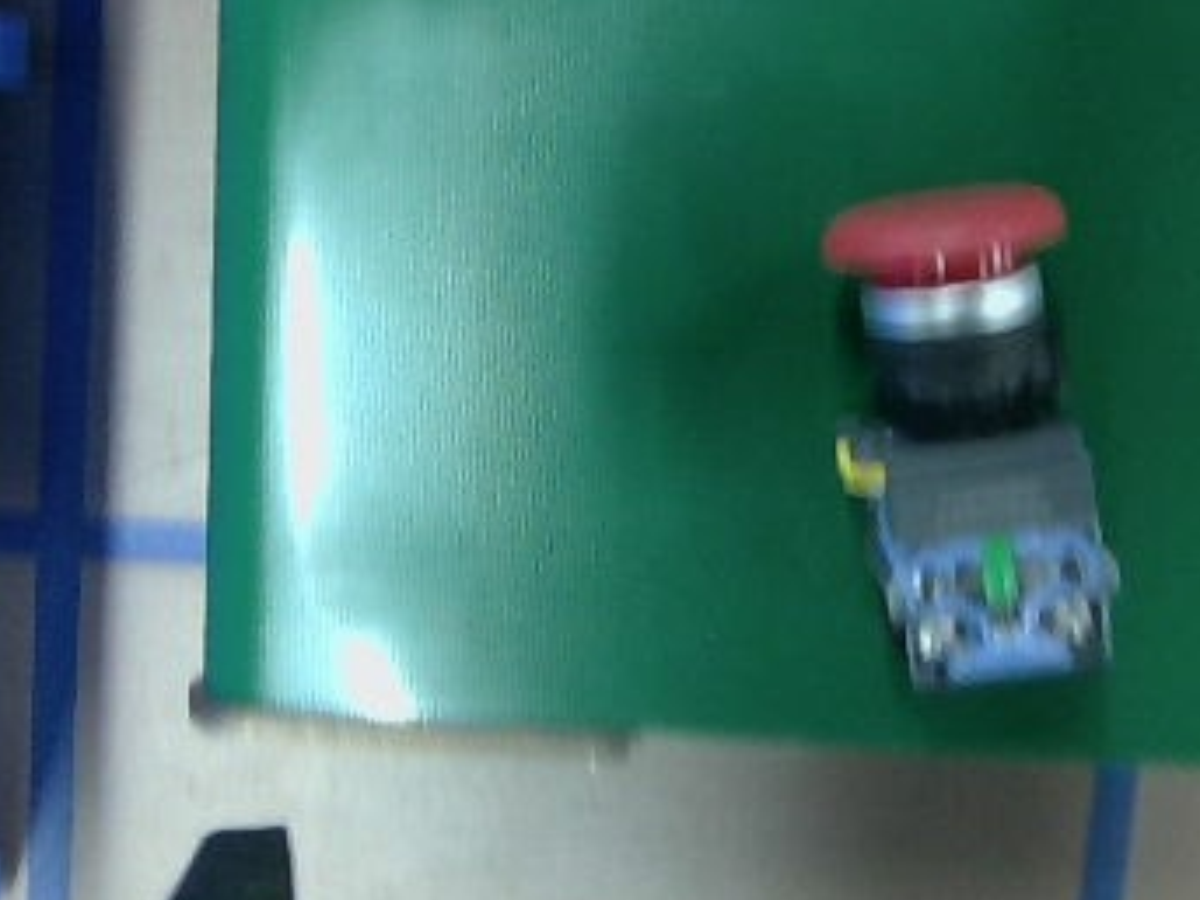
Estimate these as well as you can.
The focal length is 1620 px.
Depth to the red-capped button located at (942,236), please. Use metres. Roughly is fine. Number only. 0.27
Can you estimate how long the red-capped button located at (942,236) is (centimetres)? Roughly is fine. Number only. 4
